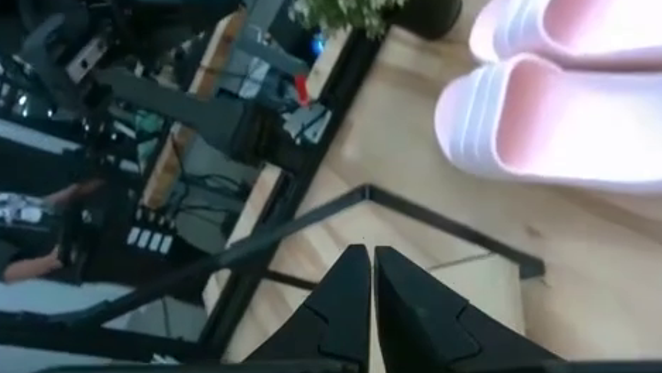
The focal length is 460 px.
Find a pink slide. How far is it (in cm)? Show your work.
Location: (611, 132)
Opposite edges: (582, 185), (594, 72)
Apparent span = √((594 - 582)² + (185 - 72)²) = 114 px
True span ≈ 8.5 cm
Distance from the camera = focal length · true span / apparent span = 460 · 8.5 / 114 = 34.3 cm
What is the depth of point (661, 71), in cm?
32.2
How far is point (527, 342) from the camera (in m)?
0.064
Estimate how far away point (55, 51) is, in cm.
26.7
